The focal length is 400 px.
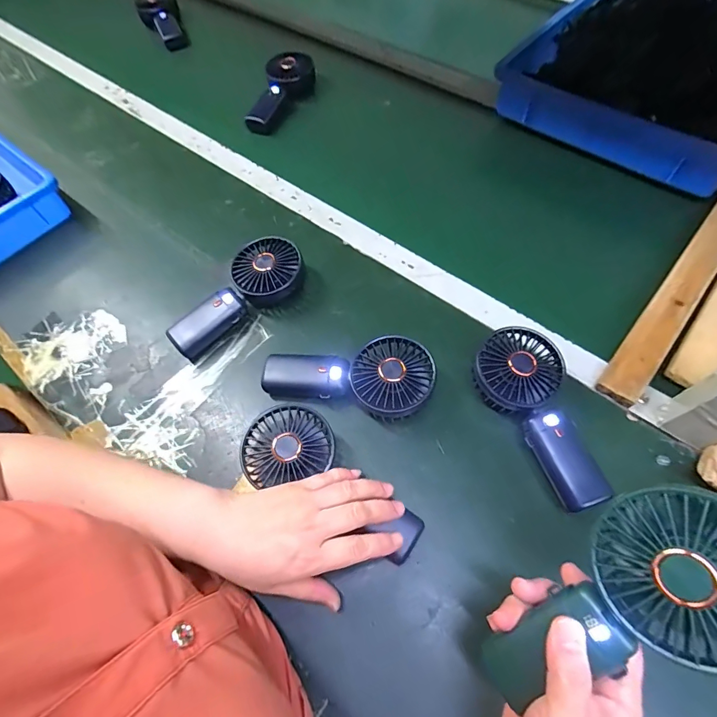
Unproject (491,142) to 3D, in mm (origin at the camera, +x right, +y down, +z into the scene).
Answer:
(249, -406, 749)

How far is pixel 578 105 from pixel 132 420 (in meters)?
0.75

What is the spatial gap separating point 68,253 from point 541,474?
68.8 cm

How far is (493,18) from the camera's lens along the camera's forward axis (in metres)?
1.17

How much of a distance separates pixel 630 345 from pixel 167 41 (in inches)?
41.86

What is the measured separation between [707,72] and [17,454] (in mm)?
928

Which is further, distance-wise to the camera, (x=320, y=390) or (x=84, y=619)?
(x=320, y=390)

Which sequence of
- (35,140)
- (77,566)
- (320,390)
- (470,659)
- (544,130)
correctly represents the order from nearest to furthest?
(77,566), (470,659), (320,390), (544,130), (35,140)

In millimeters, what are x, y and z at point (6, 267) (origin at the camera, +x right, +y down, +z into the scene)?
(-500, -129, 566)

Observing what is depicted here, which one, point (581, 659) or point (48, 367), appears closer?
point (581, 659)

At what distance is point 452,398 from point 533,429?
8.7cm

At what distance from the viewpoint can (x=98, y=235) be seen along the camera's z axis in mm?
600

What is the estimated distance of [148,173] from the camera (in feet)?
2.20

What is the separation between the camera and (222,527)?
0.29 m

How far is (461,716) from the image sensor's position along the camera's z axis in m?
0.31

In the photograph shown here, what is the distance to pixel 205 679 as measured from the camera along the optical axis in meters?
0.20

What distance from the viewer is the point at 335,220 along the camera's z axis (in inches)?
22.87

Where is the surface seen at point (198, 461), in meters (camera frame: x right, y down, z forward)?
(-0.167, 0.108, 0.417)

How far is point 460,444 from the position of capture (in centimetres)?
40.7

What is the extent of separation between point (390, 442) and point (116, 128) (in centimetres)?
78.0

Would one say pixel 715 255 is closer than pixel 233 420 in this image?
No

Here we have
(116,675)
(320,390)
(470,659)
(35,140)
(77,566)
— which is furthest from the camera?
(35,140)

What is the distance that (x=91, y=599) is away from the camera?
20.0cm
